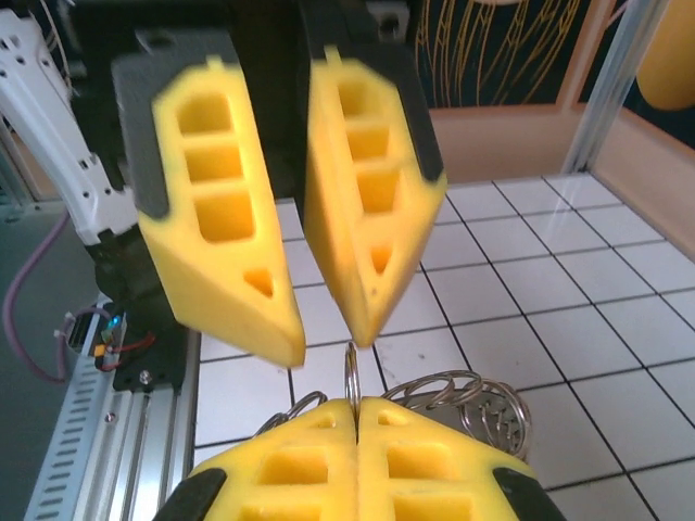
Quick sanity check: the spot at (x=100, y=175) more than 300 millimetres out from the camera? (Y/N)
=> Y
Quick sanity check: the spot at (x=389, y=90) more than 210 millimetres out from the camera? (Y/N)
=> N
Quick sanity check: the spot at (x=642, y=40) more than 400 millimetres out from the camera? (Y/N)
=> Y
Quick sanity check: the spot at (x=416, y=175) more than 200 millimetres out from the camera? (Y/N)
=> N
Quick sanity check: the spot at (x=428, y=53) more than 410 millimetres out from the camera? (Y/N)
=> Y
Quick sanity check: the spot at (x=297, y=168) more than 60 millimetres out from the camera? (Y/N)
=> Y
